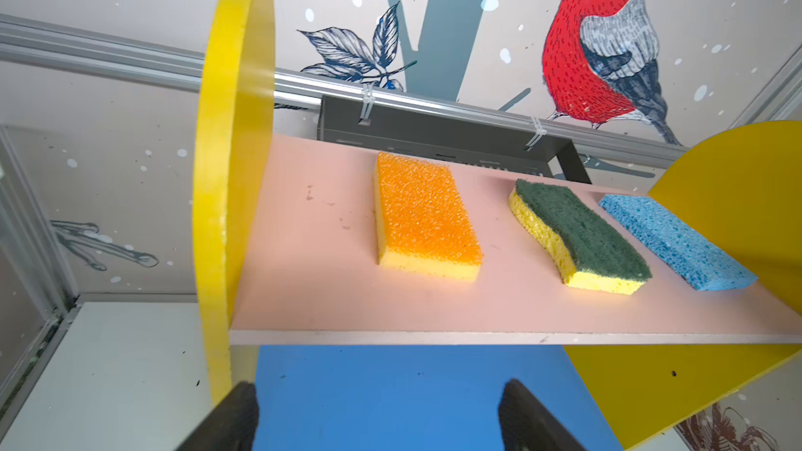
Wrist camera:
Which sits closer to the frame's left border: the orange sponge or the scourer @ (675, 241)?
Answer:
the orange sponge
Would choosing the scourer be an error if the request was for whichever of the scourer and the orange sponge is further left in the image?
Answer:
yes
